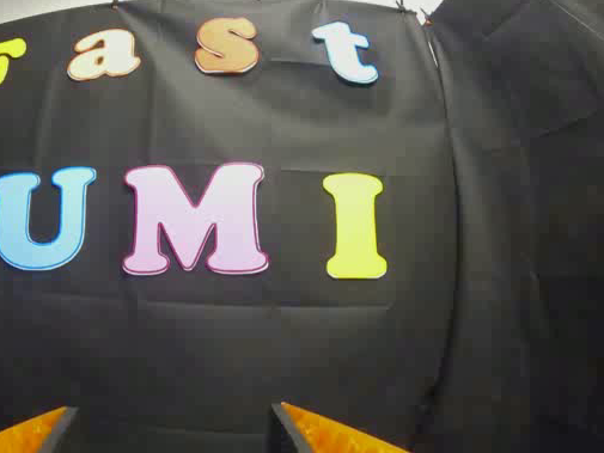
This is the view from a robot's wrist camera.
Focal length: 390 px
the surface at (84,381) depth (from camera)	79.4 cm.
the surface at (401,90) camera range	125.0 cm.
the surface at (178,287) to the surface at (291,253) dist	29.8 cm.
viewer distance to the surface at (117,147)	98.9 cm.
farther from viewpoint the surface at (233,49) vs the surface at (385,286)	The surface at (233,49).
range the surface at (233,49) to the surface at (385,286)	98.3 cm.
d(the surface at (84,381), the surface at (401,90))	139.5 cm.
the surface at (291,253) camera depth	99.6 cm.
